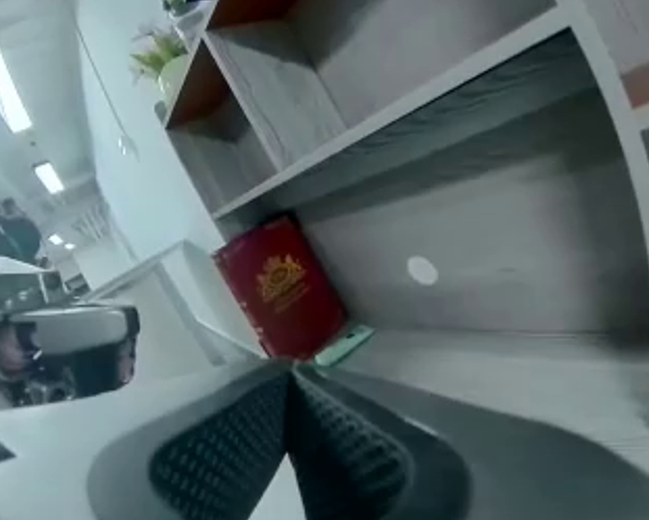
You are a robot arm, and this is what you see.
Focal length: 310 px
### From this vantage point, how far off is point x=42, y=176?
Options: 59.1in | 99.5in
99.5in

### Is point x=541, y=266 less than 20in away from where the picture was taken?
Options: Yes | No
Yes

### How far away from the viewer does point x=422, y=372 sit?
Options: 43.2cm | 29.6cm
43.2cm

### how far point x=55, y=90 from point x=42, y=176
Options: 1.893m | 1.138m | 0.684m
1.138m

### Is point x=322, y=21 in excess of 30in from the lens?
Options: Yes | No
No

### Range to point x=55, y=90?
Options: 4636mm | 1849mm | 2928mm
1849mm

